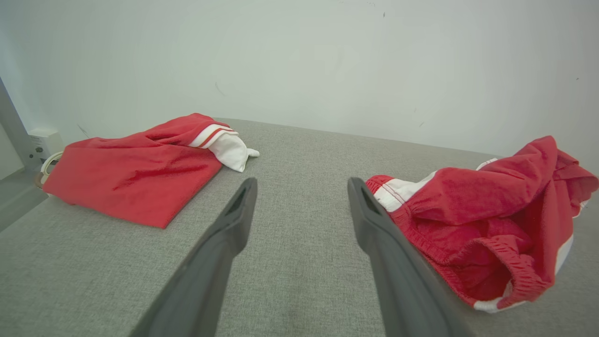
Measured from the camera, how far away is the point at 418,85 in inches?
22.34

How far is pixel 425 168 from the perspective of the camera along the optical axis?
1.121 feet

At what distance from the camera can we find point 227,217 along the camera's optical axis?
81 mm

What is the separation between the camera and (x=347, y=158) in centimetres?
34.2

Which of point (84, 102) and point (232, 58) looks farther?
point (84, 102)

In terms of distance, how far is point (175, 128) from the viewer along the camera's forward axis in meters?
0.245

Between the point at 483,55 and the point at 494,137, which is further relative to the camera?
the point at 494,137

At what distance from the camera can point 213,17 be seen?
0.521m

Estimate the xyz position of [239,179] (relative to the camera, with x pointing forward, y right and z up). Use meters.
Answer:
(0.273, -0.070, -0.021)

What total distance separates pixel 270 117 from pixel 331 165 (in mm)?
354

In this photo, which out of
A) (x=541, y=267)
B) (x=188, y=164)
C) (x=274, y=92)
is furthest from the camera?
(x=274, y=92)

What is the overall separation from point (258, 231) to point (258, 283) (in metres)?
0.047

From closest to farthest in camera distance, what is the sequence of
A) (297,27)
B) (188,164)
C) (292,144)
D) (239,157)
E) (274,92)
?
(188,164) → (239,157) → (292,144) → (297,27) → (274,92)

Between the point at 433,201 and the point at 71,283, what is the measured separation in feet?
0.971

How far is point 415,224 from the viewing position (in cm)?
21.4

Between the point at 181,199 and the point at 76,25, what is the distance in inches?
26.34

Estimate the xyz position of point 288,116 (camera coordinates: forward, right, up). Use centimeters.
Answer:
(61.9, -2.4, 12.2)

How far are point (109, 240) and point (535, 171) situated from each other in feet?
1.319

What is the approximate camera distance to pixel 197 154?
251mm

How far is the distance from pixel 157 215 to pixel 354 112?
521 mm

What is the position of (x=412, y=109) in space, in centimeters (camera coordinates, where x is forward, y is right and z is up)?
(59.6, 30.4, 13.9)

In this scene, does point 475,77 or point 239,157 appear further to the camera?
point 475,77

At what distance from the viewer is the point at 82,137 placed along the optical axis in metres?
0.681
